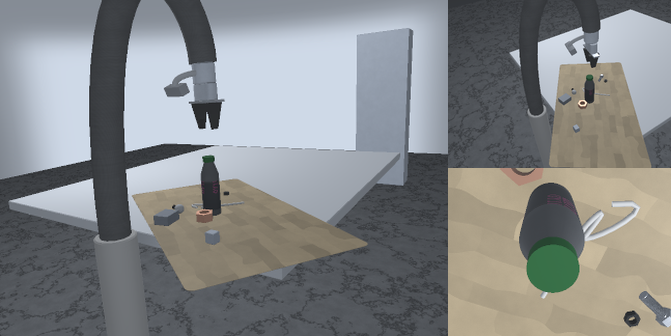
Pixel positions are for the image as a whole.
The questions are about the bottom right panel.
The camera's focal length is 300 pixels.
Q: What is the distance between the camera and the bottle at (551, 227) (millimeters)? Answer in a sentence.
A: The camera is 187 mm from the bottle at (551, 227).
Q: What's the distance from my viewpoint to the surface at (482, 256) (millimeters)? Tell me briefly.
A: About 325 mm from the camera.
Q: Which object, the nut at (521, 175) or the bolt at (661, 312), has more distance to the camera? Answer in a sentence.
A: The bolt is further.
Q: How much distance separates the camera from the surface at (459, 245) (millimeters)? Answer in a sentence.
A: I'd estimate 319 mm.
